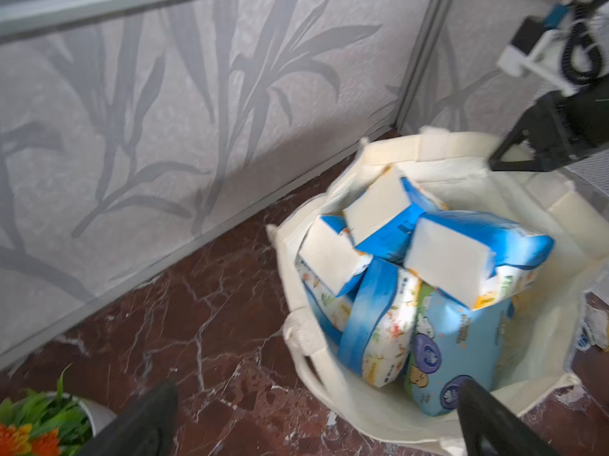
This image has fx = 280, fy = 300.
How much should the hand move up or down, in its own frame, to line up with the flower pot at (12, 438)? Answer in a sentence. Move 15.4 cm down.
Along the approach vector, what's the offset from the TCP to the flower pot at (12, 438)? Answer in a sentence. I'd say 7.2 cm.
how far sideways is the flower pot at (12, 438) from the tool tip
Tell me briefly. Something like 25.6 cm left.
